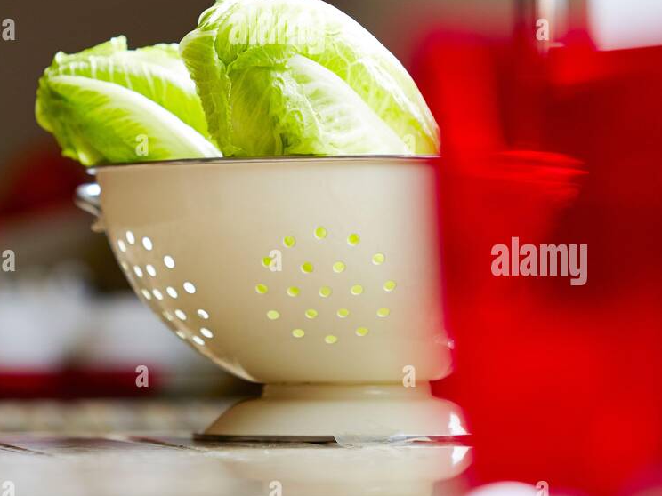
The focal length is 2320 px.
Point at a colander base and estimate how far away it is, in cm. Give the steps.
Location: (339, 416)
Endpoints: (198, 438), (461, 413)
Apparent size = sqrt((461 - 198)**2 + (438 - 413)**2) = 264 px
Actual size ~ 16.3 cm
Distance = focal length * actual size / apparent size = 2320 * 16.3 / 264 = 143.2 cm
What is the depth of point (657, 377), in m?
1.268
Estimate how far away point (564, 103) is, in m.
1.334
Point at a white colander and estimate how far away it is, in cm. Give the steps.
Location: (293, 284)
Endpoints: (100, 169), (459, 428)
Apparent size = sqrt((459 - 100)**2 + (428 - 169)**2) = 443 px
Actual size ~ 27.2 cm
Distance = focal length * actual size / apparent size = 2320 * 27.2 / 443 = 142.4 cm
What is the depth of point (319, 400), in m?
1.449
